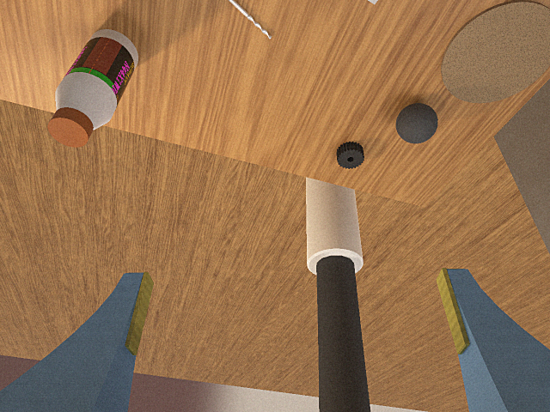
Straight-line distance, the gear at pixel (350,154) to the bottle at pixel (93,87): 11 inches.
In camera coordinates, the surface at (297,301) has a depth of 111 inches.
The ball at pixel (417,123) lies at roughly 16 inches from the camera.
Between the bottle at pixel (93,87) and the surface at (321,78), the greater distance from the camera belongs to the surface at (321,78).
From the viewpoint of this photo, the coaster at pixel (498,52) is 15 inches away.
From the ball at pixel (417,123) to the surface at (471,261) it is 88 inches.
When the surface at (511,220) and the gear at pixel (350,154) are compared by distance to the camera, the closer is the gear at pixel (350,154).
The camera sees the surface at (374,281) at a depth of 101 inches.
